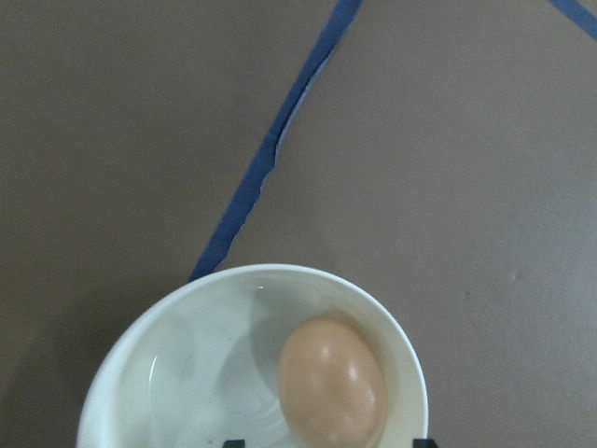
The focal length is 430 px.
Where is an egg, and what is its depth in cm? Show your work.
Location: (337, 399)
Endpoints: (278, 382), (383, 382)
Size in pixels = 383 - 278 = 105 px
Physical size ~ 4.4 cm
Depth = focal length * physical size / size in pixels = 430 * 4.4 / 105 = 18.0 cm
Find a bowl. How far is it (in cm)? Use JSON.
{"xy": [187, 378], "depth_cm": 18.4}
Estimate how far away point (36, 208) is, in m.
0.171
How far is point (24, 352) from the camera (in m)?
0.173
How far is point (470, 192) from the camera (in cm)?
21.5
